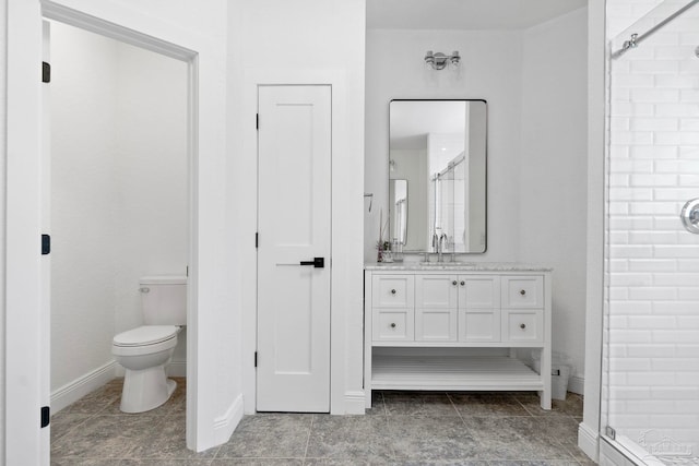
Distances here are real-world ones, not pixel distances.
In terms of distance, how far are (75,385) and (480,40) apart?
3.75 metres

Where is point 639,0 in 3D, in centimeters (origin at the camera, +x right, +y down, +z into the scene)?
(141, -113, 184)

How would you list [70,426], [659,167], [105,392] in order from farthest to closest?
[105,392] > [70,426] > [659,167]

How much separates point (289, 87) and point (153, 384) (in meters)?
2.05

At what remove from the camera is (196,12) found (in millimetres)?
1877

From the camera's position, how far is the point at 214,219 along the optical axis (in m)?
1.94

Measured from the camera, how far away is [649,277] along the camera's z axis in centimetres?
180

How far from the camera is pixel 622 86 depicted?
1.83 metres

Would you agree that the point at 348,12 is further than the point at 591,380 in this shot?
Yes

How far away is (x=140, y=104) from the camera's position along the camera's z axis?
9.38 ft

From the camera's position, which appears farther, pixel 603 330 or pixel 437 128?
pixel 437 128

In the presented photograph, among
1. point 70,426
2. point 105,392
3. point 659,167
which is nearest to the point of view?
point 659,167

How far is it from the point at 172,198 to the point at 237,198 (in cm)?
95

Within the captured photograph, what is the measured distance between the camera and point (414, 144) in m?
2.88

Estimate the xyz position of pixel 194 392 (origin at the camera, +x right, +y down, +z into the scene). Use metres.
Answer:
(-0.77, 0.80, 1.89)

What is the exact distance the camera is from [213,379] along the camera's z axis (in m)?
1.95

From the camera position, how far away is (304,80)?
230cm

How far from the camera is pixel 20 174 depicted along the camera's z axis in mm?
1435

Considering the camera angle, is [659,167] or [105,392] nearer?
[659,167]

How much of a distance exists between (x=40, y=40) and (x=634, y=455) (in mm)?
3012

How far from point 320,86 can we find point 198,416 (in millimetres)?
1957

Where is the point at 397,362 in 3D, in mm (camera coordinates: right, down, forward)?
(339, 927, 2695)

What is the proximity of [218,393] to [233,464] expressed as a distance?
35 centimetres
